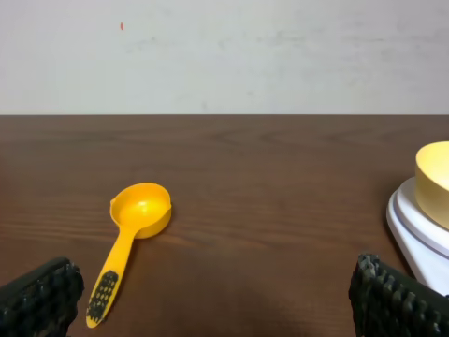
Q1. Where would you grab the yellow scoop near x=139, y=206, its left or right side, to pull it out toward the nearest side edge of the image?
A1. left

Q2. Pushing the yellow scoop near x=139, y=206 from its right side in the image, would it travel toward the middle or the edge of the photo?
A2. the edge

